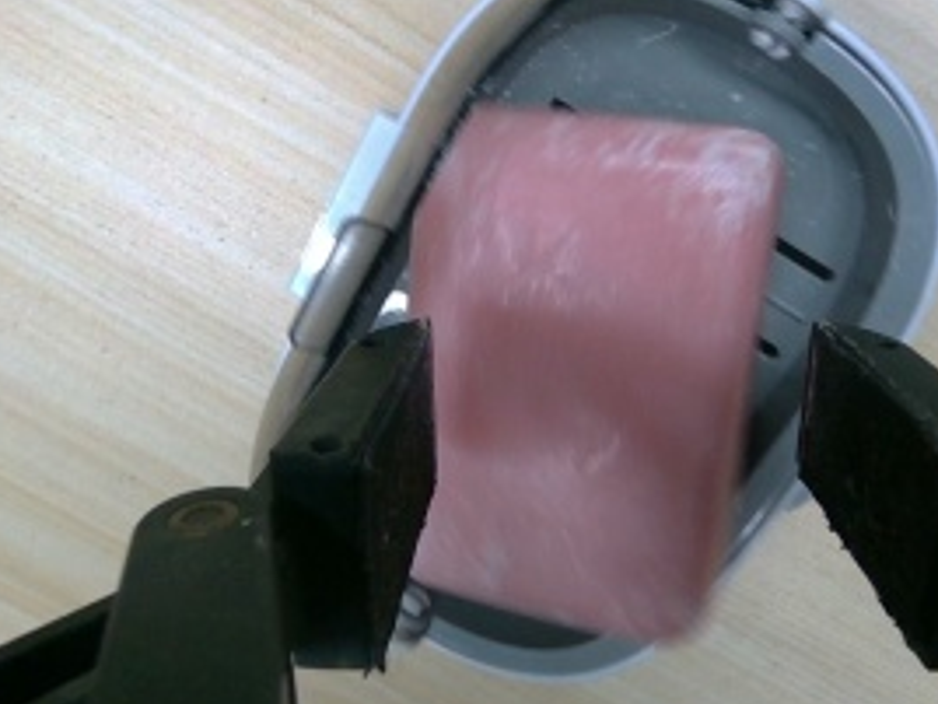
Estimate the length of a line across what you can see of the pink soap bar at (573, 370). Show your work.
True size ≈ 8.6 cm
Edge pixels: (538, 613), (611, 117)
Size in pixels = sqrt((611 - 538)^2 + (613 - 117)^2) = 501 px
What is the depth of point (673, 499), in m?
0.120
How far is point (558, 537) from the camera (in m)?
0.130
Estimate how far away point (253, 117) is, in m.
0.168
